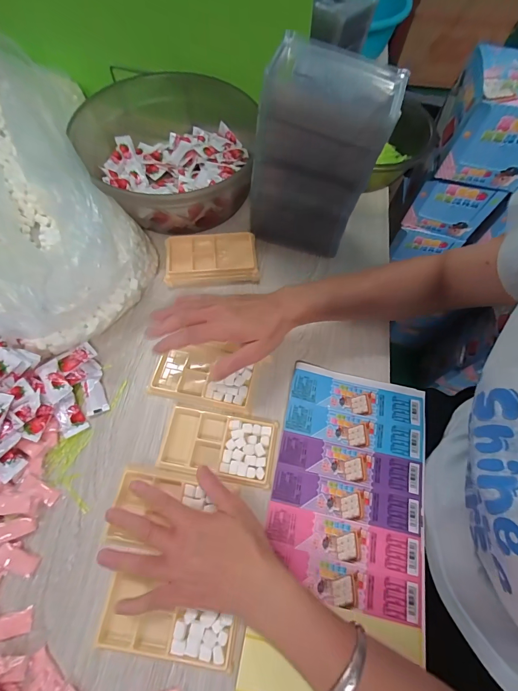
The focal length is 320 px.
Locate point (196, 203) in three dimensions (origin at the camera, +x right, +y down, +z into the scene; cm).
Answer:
(-8.9, -20.2, 45.8)

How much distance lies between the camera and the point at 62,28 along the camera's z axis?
0.562 meters

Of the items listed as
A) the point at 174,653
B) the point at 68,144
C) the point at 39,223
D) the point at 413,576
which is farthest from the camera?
the point at 39,223

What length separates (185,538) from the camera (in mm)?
302

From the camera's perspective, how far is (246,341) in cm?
35.2

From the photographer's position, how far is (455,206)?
658 mm

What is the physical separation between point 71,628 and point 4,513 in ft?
0.450

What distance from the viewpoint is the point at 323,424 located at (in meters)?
0.406

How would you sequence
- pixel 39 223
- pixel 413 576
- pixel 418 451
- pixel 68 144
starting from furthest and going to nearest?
pixel 39 223
pixel 68 144
pixel 418 451
pixel 413 576

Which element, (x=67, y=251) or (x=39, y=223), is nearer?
(x=67, y=251)

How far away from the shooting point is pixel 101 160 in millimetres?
555

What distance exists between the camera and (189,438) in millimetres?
395

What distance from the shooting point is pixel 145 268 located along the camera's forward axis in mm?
470

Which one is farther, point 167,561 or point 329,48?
point 329,48

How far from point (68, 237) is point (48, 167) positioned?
0.132 meters

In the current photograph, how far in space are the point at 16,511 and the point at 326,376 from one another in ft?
1.278

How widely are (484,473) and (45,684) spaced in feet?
1.410

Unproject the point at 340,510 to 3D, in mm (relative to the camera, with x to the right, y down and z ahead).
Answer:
(93, 187, 367)

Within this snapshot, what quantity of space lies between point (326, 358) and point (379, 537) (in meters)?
0.219

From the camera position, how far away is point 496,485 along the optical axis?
242 mm

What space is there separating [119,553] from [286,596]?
16.4 cm

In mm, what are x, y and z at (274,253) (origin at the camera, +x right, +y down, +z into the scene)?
(25, -152, 529)

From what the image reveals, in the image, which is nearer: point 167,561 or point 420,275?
point 167,561
